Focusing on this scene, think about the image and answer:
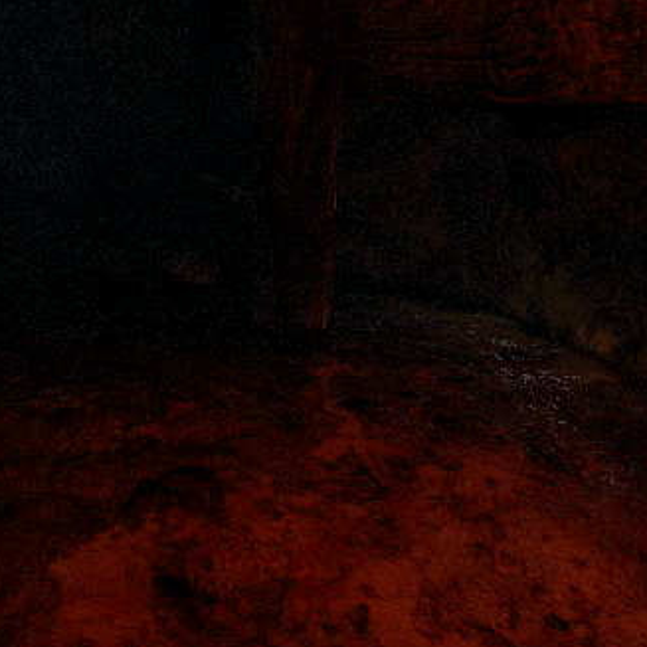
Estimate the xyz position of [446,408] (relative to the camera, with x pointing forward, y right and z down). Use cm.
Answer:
(161, 32, 23)

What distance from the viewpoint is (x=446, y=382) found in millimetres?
1752

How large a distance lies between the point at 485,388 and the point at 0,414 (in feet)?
4.04

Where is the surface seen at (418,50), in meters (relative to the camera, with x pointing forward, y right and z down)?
(1.73, 0.25, -0.69)

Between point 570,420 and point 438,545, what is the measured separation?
75 centimetres

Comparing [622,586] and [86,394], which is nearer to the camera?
[622,586]

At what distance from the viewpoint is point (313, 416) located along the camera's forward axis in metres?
1.48

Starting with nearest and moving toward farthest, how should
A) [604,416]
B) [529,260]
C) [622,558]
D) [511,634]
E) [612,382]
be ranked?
1. [511,634]
2. [622,558]
3. [604,416]
4. [612,382]
5. [529,260]

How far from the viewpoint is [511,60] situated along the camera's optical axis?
1555mm

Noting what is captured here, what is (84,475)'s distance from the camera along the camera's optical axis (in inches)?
48.5

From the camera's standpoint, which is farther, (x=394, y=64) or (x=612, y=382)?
(x=612, y=382)

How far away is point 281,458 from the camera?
52.2 inches

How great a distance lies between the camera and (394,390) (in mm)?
1671

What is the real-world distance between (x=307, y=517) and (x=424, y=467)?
0.31 m

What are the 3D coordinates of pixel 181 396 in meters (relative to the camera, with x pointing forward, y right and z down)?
(1.51, -0.34, 0.18)

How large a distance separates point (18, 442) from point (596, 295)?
1.76 meters

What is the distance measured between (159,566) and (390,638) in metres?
0.41

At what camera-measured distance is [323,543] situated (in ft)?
3.60

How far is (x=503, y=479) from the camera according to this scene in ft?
4.41

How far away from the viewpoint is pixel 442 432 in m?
1.48

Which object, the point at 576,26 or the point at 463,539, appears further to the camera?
the point at 576,26

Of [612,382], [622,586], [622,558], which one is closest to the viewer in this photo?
[622,586]

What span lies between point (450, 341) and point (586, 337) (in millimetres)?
458
